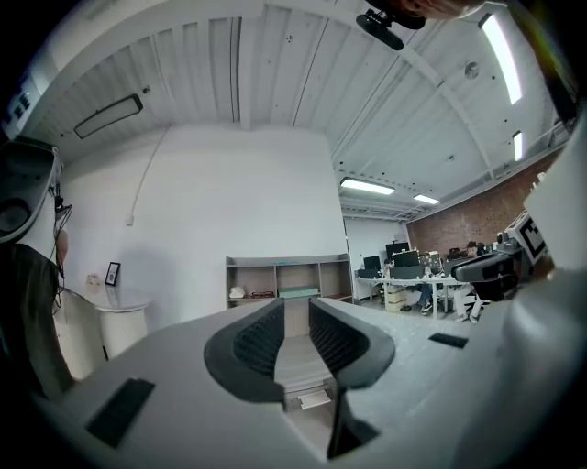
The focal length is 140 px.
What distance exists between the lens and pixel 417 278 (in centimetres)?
200.4

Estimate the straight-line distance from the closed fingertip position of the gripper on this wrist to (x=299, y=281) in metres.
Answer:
0.950

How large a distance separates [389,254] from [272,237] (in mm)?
4527

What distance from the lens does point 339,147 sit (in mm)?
1802

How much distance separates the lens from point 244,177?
110.8cm

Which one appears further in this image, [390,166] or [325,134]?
[390,166]

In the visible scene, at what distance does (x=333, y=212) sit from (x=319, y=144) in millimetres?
882

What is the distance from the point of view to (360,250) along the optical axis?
4065 mm

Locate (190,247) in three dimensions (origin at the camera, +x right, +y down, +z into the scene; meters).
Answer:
(-0.767, 0.110, 0.865)

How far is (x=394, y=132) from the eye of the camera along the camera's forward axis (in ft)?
4.696

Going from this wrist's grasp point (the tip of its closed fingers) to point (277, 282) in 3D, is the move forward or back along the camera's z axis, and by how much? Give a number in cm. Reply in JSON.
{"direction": "forward", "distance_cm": 85.6}

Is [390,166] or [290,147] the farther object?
[390,166]

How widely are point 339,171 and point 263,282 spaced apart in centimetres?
231.8

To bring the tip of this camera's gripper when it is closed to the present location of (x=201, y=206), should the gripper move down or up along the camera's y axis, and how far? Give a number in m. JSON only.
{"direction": "up", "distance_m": 0.260}

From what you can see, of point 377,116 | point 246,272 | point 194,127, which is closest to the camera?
point 246,272

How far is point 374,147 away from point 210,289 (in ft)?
8.690

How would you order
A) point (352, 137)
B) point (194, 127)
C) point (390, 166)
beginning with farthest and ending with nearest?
point (390, 166) > point (352, 137) > point (194, 127)

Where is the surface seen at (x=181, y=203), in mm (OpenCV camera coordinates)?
(-919, -234, 915)

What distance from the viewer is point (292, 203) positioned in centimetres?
115.4

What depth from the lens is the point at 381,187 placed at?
2.147 m

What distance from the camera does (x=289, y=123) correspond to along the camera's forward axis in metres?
1.408

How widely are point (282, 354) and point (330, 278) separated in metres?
0.647

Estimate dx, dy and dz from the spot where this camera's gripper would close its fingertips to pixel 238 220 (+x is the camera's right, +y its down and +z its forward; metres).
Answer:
(-0.446, -0.149, 0.895)

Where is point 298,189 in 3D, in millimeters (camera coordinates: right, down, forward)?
(27, -393, 1208)

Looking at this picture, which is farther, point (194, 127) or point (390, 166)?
point (390, 166)

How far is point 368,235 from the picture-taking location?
4.307m

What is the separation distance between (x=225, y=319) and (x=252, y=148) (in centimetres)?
148.5
